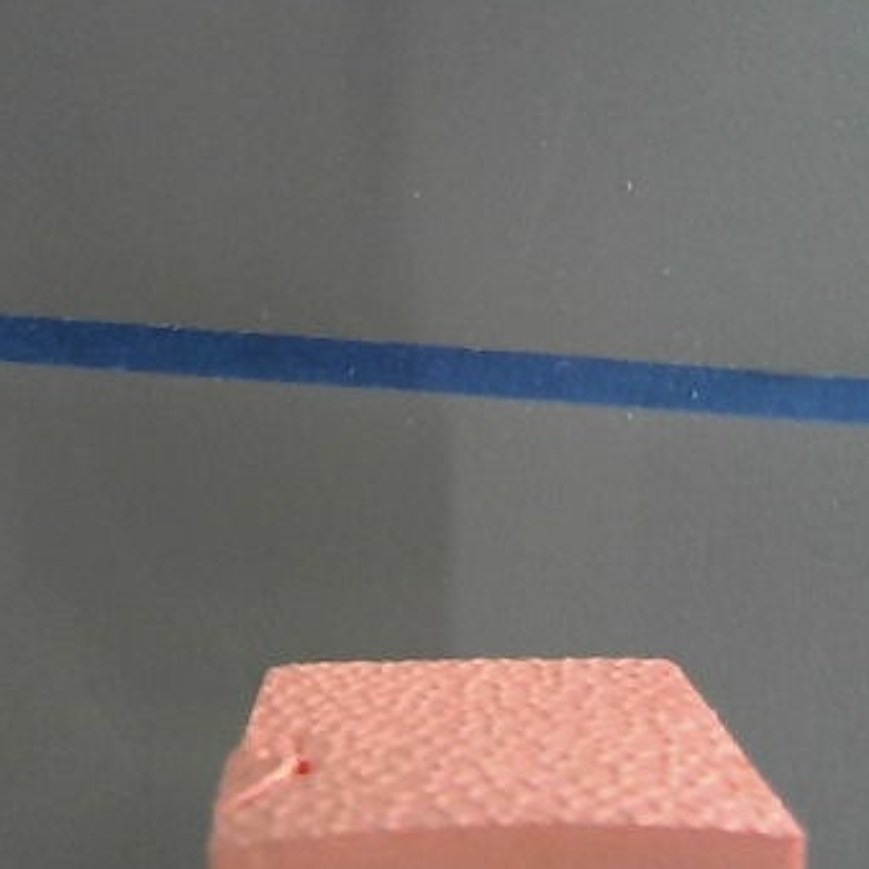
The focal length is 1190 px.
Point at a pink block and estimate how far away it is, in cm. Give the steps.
Pixel: (496, 795)
Endpoints: (219, 797), (775, 797)
Size in pixels = 775 - 219 = 556 px
Actual size ~ 6.0 cm
Distance from the camera = focal length * actual size / size in pixels = 1190 * 6.0 / 556 = 12.8 cm
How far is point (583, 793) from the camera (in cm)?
12.1
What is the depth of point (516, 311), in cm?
24.4
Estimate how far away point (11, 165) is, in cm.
24.6
